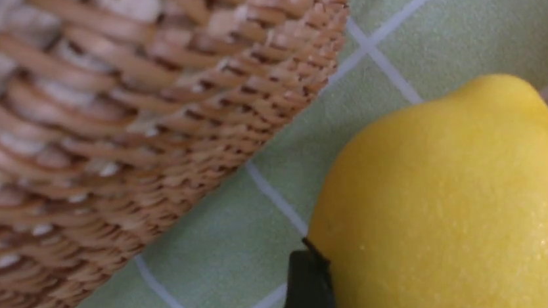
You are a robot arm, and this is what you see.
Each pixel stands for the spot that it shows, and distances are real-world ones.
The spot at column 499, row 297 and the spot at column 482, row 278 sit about 0.004 meters from each other.
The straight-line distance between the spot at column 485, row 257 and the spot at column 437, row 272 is 0.008 meters.
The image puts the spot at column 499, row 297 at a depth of 0.098 meters.
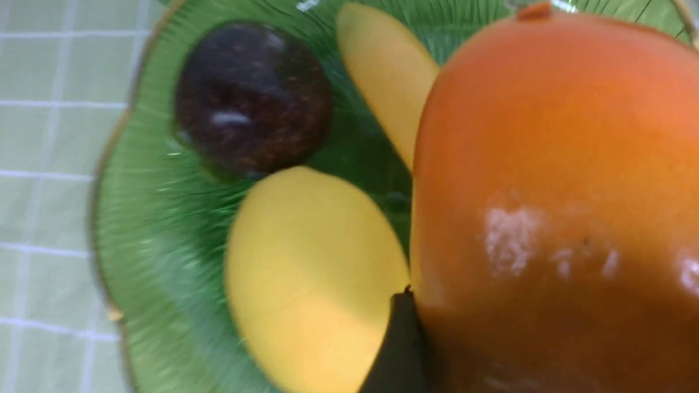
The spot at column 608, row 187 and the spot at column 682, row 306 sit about 0.019 meters from each other.
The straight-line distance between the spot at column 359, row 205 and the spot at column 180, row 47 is 0.119 meters.
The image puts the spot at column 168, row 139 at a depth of 0.238 meters.
